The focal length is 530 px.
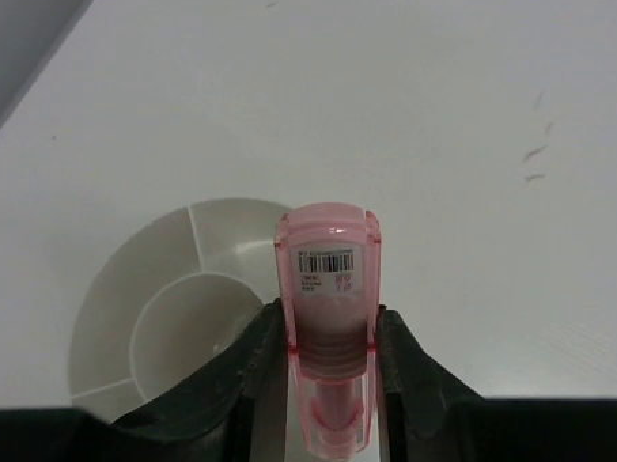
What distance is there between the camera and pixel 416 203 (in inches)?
13.59

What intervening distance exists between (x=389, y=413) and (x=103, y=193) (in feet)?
1.127

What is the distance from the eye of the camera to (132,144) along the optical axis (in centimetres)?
39.4

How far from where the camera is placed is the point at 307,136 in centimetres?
37.3

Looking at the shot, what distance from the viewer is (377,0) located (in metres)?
0.399

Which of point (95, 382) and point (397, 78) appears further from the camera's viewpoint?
point (397, 78)

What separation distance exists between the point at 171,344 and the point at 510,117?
259mm

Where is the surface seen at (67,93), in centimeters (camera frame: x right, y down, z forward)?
(-17.8, -10.2, 41.6)

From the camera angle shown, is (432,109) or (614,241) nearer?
(614,241)

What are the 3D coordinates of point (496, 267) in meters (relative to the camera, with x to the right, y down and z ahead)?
(0.118, 0.022, 0.324)

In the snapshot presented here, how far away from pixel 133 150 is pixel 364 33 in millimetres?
186

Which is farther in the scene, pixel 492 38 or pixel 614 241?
pixel 492 38

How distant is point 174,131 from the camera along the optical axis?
0.392 metres

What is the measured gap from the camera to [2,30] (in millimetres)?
496

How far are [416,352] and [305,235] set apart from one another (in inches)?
1.52

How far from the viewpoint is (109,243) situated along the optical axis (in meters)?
0.373

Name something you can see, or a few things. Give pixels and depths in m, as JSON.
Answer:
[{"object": "round white divided dish", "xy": [125, 288], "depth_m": 0.277}, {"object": "pink marker", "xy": [329, 303], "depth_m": 0.133}]

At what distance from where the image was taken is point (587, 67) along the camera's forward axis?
0.356 metres
